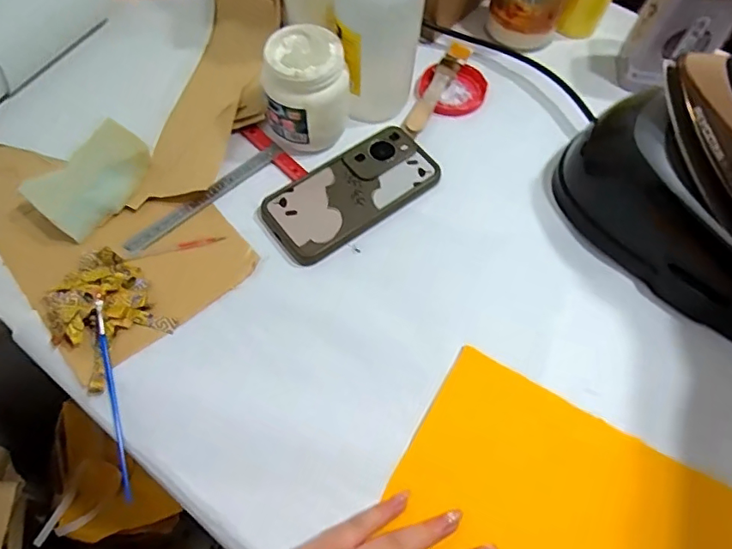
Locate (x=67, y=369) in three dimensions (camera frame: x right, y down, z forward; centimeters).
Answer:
(-23.2, 7.4, 40.1)

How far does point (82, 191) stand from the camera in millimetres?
444

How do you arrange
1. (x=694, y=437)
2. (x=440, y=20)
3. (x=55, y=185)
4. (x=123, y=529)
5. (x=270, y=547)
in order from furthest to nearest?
1. (x=123, y=529)
2. (x=440, y=20)
3. (x=55, y=185)
4. (x=694, y=437)
5. (x=270, y=547)

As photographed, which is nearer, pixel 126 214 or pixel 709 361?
pixel 709 361

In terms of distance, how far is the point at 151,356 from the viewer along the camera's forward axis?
410 mm

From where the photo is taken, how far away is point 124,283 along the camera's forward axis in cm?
42.8

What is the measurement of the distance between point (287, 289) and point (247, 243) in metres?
0.058

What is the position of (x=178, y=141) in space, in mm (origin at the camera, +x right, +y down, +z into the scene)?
(-178, -127, 491)

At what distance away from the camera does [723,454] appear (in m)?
0.390

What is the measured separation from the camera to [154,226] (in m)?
0.464

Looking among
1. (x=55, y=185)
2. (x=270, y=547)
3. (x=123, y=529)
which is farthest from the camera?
(x=123, y=529)

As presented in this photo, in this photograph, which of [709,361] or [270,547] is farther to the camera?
[709,361]

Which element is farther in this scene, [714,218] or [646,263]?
[646,263]

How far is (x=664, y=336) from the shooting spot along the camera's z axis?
427 millimetres

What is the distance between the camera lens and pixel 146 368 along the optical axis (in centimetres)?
40.4

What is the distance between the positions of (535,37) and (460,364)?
39.0 cm

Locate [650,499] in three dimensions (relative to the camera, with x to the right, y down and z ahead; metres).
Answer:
(0.200, 0.158, 0.370)

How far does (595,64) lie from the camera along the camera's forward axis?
583 mm

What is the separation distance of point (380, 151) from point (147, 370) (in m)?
0.284

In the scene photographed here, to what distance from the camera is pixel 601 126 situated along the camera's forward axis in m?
0.469

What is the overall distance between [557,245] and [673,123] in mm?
129

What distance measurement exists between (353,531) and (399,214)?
0.869 feet

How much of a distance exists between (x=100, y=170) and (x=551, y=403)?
42.2 centimetres
